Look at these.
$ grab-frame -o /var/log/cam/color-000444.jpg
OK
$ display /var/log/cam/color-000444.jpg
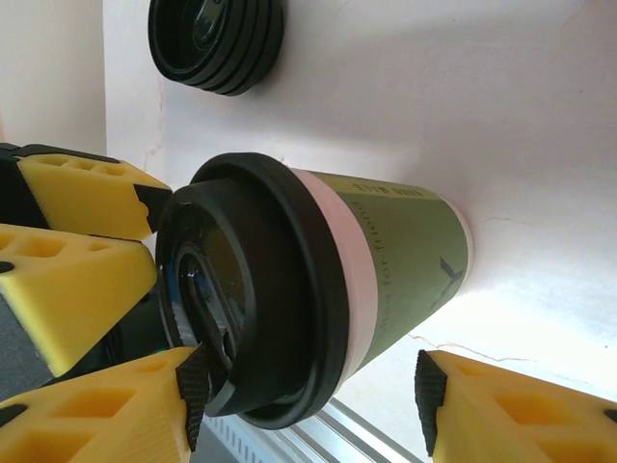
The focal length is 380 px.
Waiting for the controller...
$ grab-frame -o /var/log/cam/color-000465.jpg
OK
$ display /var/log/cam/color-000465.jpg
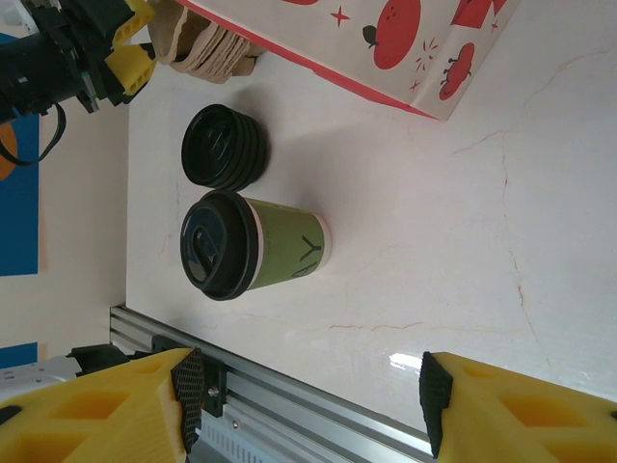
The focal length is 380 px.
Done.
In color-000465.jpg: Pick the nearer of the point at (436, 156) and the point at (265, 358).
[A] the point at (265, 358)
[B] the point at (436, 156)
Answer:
[B]
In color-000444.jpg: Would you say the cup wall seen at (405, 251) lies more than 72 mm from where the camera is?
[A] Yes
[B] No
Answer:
[A]
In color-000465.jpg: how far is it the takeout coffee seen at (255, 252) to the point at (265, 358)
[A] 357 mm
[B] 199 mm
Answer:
[B]
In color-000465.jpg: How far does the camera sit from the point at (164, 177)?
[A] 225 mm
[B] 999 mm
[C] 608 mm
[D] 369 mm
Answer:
[C]
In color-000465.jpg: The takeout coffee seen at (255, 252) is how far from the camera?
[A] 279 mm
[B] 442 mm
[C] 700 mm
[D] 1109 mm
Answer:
[A]
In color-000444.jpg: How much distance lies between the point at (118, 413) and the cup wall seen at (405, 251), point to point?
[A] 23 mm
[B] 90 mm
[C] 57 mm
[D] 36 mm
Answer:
[B]
